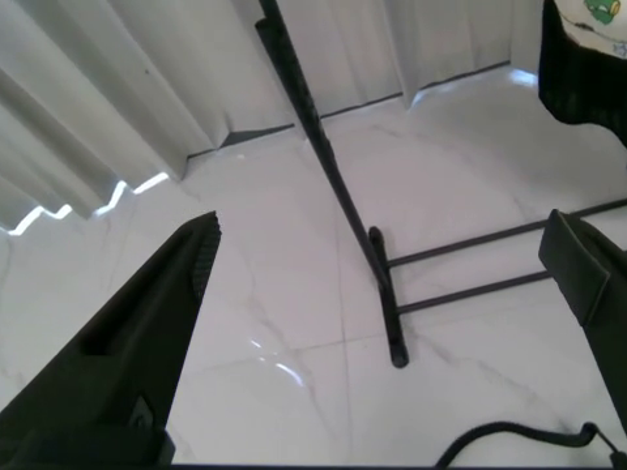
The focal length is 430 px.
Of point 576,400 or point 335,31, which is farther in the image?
point 335,31

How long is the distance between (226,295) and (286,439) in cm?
46.9

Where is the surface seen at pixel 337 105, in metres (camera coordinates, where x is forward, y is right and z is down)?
(1.602, 0.096, -0.490)

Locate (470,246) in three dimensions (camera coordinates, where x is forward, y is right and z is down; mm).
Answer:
(1105, 423, 30)

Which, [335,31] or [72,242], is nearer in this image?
[335,31]

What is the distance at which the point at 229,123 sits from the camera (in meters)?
1.683

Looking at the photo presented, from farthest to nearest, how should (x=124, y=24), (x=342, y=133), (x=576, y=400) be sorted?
(x=342, y=133)
(x=124, y=24)
(x=576, y=400)

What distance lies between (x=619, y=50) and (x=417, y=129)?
0.887 m

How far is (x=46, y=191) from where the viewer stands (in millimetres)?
1743

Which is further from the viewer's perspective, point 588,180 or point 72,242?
point 72,242

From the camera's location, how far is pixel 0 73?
1.378 meters

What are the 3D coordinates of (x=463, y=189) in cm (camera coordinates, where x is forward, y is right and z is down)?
(122.8, 44.6, -13.4)

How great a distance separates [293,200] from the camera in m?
1.441

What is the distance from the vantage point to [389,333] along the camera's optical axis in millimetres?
1008

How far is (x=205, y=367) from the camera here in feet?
3.865

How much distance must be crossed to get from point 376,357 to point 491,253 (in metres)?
0.400

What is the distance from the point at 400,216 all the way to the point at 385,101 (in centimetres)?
55.2

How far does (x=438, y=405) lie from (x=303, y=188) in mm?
819

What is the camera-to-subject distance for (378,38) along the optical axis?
4.558 ft

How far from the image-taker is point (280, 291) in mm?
1236

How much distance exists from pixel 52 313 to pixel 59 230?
16.30 inches

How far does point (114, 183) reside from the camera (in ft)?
5.807

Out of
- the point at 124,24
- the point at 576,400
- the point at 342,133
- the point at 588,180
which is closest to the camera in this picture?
the point at 576,400
